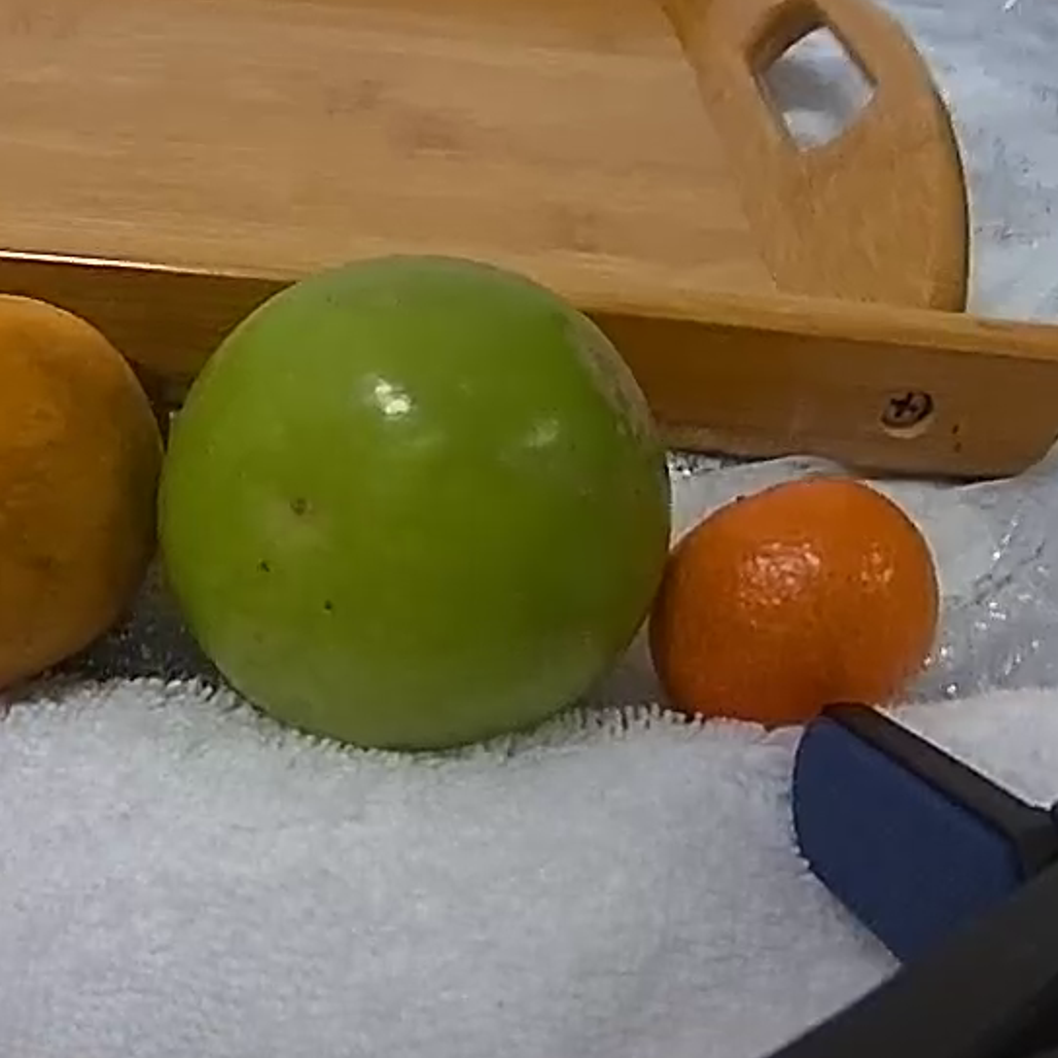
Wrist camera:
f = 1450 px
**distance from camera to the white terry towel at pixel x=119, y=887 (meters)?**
0.130 meters

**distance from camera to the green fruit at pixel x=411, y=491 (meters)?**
0.137 meters

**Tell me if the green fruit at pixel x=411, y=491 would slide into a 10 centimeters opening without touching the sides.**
yes

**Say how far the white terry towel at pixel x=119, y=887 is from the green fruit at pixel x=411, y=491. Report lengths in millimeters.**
47 millimeters

